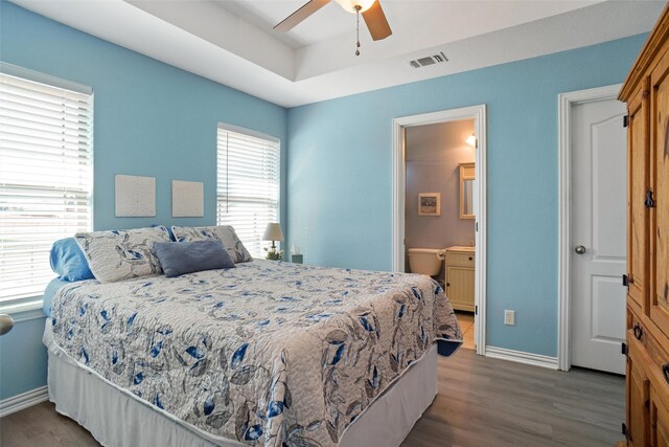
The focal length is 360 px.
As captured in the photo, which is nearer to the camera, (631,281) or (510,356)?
(631,281)

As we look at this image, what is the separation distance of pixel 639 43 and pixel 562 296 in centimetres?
199

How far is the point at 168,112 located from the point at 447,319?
2.92m

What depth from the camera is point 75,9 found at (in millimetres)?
2387

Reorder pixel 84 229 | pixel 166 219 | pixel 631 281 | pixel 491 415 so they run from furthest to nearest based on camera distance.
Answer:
pixel 166 219, pixel 84 229, pixel 491 415, pixel 631 281

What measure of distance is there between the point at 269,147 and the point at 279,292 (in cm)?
279

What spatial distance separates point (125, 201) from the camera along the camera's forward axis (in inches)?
114

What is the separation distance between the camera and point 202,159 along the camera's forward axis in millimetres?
3547

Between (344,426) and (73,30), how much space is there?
3.17 m

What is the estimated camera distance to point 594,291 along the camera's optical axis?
2881 millimetres

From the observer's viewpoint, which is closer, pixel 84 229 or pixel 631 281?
pixel 631 281

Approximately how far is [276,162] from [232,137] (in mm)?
715

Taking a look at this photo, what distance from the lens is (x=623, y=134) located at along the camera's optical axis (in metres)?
2.77

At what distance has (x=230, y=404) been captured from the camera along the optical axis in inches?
49.5

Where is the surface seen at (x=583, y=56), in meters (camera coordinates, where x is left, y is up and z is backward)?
(-1.99, 1.33, -2.85)

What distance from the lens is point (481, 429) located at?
209 centimetres

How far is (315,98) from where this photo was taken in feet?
13.9

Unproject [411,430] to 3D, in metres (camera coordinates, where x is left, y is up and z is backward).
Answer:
(-0.45, -1.21, -2.09)

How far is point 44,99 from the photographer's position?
250cm

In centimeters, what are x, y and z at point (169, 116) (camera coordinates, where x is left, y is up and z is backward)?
(149, 96, -324)

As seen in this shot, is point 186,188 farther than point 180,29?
Yes

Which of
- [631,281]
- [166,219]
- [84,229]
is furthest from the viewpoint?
[166,219]

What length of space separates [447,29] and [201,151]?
2459 mm
